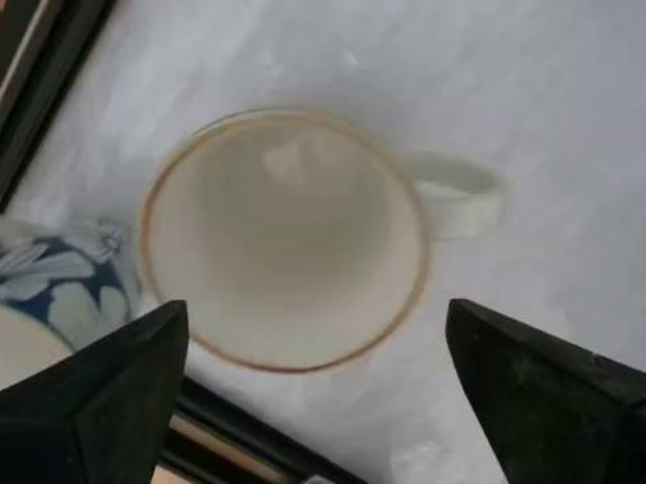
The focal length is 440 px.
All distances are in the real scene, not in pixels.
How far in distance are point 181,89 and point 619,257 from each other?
10.94 inches

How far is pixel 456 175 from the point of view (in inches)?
10.05

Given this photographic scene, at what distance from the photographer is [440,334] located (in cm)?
29.9

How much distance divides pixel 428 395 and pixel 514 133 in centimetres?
18.9

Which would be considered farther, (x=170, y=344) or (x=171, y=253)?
(x=171, y=253)

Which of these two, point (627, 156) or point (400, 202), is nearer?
point (400, 202)

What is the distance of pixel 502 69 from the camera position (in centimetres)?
23.2

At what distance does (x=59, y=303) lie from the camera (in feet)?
0.555

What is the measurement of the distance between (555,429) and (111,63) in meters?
0.241

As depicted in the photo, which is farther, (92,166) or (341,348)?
(92,166)

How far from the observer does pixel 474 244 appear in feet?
0.894

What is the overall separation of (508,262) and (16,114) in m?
0.292

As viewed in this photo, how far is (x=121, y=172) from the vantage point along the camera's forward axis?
24.2cm

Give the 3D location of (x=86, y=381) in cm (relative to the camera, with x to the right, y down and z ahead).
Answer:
(-3.6, 2.1, 6.2)

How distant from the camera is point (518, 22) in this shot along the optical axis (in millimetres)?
223

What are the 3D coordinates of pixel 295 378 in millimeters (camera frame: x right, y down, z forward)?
(-20, 97, 309)

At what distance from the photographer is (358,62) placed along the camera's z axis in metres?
0.227

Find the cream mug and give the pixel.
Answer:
[281,238]
